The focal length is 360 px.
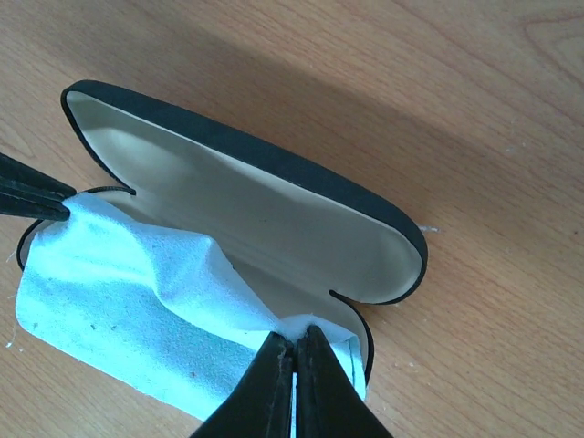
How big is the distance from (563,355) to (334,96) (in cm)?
14.2

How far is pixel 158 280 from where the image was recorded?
12.4 cm

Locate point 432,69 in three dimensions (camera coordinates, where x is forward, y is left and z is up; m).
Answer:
(0.148, -0.059, 0.062)

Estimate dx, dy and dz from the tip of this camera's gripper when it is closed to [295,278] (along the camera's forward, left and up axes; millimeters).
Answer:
(67, 0, 5)

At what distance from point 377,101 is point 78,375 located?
22.3cm

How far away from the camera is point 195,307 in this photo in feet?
0.390

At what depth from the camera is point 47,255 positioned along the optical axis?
0.449 feet

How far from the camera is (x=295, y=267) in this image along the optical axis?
0.535ft

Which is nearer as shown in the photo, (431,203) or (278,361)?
(278,361)

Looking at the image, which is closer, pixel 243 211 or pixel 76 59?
pixel 243 211

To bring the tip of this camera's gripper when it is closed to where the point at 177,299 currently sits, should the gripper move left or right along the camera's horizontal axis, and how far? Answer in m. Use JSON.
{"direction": "left", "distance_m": 0.040}

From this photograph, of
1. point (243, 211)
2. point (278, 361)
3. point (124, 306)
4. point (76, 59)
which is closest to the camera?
point (278, 361)

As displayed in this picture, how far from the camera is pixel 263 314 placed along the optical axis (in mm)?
110

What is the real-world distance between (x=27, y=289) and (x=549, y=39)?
228 millimetres

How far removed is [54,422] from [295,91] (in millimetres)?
238

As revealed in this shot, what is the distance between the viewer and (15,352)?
0.721 ft

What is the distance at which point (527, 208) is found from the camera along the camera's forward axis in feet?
0.465

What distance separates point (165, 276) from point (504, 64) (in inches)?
6.04

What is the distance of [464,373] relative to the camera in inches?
5.95

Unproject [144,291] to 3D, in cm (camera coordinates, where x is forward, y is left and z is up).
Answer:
(13.5, 5.6, -2.8)

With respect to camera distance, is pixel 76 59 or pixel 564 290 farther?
pixel 76 59

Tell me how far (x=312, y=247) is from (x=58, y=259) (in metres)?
0.102

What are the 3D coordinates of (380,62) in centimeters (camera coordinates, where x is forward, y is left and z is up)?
(15.4, -3.8, 6.7)

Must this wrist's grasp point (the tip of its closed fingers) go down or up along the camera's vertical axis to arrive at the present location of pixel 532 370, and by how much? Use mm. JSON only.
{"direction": "down", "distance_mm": 30}

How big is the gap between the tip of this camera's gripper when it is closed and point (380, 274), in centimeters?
5.7

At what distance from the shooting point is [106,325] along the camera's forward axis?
0.455 feet

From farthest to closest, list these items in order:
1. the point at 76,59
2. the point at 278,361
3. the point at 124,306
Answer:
the point at 76,59
the point at 124,306
the point at 278,361
